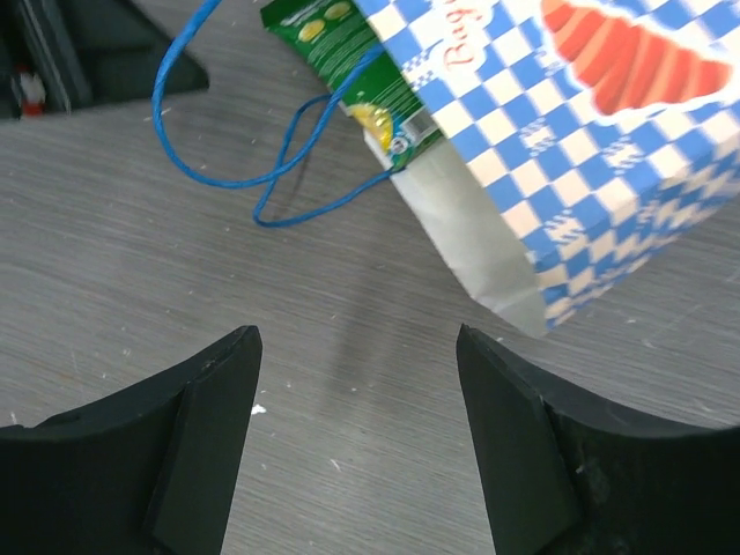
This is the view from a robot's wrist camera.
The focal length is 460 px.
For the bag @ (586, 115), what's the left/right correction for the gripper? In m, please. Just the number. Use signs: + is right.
+0.091
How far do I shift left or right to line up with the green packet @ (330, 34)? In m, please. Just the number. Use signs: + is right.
-0.021
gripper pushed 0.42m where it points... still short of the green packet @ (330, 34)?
No.
